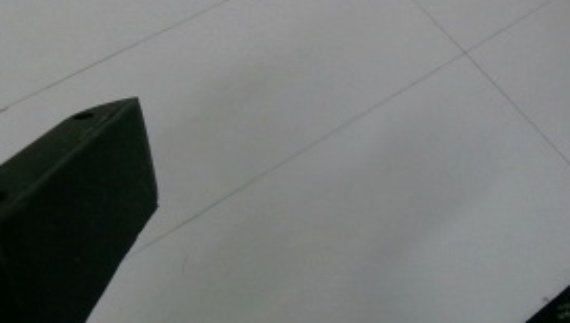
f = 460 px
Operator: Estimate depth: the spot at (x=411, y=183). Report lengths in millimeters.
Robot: I'd say 189 mm.
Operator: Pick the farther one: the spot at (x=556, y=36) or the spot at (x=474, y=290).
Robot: The spot at (x=556, y=36), it's more distant.
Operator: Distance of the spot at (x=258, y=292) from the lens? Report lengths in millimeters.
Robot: Looks like 178 mm.
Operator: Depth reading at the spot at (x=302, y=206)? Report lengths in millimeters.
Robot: It's roughly 190 mm from the lens.
